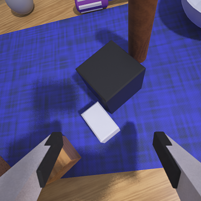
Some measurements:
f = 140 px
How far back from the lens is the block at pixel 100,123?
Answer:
5.2 inches
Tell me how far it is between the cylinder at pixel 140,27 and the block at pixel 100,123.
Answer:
3.8 inches
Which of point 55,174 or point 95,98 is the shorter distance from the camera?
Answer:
point 55,174
